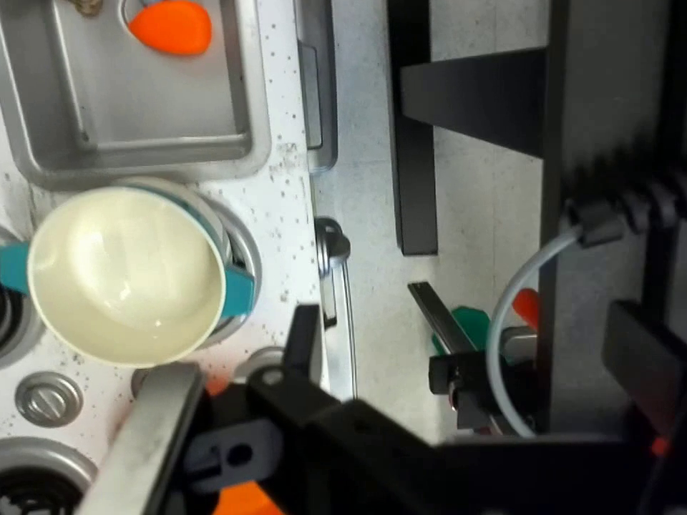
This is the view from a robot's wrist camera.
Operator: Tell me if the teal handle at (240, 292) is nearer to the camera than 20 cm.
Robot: Nope
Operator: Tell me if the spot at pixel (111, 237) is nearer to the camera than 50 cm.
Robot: Yep
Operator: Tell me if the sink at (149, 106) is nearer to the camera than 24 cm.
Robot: Nope
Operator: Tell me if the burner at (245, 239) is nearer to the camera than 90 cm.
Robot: Yep
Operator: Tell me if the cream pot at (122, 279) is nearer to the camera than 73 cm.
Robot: Yep
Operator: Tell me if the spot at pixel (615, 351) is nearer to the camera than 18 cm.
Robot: Yep
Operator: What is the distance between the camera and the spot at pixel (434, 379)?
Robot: Looks like 28 cm.
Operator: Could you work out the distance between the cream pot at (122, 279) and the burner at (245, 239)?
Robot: Approximately 9 cm.
